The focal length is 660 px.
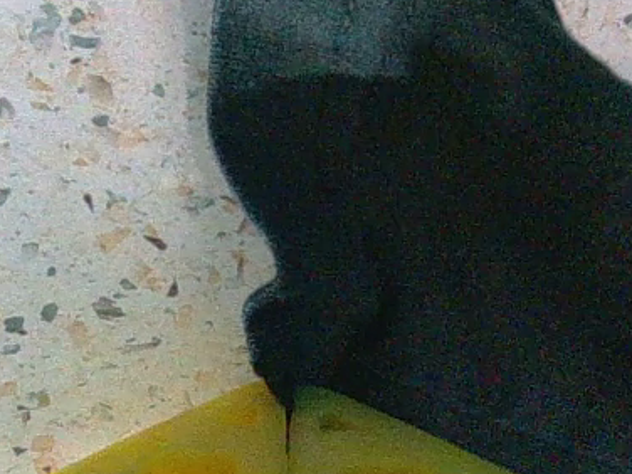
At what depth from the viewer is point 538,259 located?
0.108 metres

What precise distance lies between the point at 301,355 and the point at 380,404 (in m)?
0.016

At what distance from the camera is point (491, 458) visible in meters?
0.114

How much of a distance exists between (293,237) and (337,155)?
13mm

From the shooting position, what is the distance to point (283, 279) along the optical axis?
95 millimetres

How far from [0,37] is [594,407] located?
11.0 centimetres

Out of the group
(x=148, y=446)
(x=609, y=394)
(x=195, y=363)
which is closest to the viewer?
(x=148, y=446)

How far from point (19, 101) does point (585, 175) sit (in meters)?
0.083

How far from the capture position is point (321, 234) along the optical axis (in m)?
0.096

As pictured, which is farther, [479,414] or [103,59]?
[479,414]

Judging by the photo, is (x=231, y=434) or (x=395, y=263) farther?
(x=395, y=263)

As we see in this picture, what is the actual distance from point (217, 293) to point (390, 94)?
38mm

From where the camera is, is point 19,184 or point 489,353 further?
point 489,353

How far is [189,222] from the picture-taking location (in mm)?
92

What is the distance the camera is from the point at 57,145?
0.272ft

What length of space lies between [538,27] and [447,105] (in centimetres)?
1.7

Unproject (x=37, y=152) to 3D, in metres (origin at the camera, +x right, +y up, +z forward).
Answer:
(-0.036, 0.011, 0.082)

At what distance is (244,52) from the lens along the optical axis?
0.086 metres

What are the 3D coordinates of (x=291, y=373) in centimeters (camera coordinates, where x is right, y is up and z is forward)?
(-0.4, -2.0, 9.7)

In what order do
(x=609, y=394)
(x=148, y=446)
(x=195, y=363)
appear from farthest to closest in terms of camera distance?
(x=609, y=394) → (x=195, y=363) → (x=148, y=446)

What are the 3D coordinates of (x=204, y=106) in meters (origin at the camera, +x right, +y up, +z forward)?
(-0.015, 0.018, 0.088)

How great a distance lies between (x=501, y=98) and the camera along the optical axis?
9.7cm

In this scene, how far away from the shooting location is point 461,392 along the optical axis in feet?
0.356
